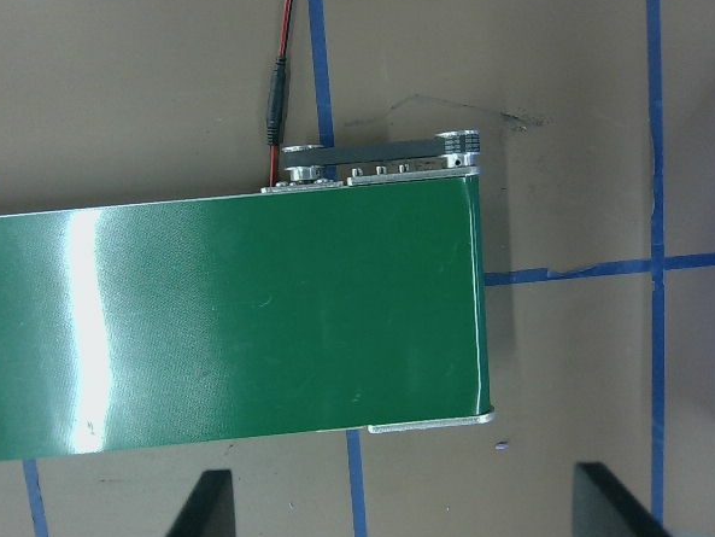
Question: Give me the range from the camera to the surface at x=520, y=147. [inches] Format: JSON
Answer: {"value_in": 15.9}

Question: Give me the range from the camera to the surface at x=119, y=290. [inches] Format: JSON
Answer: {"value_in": 13.5}

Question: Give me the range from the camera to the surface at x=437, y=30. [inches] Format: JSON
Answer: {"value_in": 15.3}

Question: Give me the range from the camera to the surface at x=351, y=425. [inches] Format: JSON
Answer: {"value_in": 14.0}

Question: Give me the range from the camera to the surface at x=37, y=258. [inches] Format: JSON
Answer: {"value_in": 13.3}

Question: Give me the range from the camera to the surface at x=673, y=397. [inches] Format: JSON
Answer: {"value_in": 17.1}

